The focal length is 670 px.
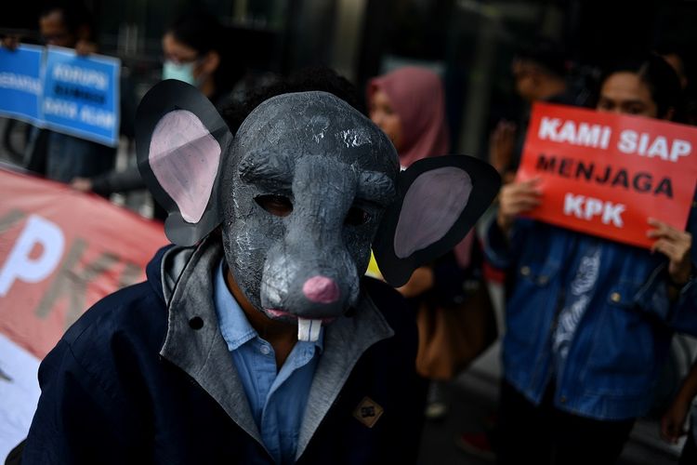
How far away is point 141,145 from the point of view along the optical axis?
1376 millimetres

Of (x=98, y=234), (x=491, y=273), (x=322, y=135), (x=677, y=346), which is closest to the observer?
(x=322, y=135)

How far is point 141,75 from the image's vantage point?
582 cm

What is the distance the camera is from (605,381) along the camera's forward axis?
2434mm

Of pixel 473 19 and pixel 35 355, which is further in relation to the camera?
pixel 473 19

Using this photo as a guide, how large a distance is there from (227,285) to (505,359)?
1631mm

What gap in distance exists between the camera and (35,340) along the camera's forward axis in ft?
6.64

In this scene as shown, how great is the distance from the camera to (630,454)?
383 cm

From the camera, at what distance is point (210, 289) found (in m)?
1.41

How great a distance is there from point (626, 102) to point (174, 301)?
1.90m

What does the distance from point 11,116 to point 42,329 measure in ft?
7.64

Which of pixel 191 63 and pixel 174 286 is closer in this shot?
pixel 174 286

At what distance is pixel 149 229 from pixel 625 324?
1.77 metres

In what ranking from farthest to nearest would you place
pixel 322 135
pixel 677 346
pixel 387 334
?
pixel 677 346 → pixel 387 334 → pixel 322 135

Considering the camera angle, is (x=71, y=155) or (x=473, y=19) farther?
(x=473, y=19)

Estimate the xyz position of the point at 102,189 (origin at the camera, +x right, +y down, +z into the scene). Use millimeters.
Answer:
(-1130, -199, 3070)

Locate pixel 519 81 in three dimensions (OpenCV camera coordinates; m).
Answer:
(1.12, -0.99, 4.38)

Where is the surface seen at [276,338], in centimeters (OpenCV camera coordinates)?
(-16, 23, 148)

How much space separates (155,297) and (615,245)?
1.78 metres

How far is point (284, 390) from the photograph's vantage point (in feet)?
4.80

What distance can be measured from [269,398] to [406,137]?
75.9 inches

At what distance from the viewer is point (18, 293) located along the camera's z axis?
2.17 meters

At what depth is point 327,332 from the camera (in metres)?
1.52
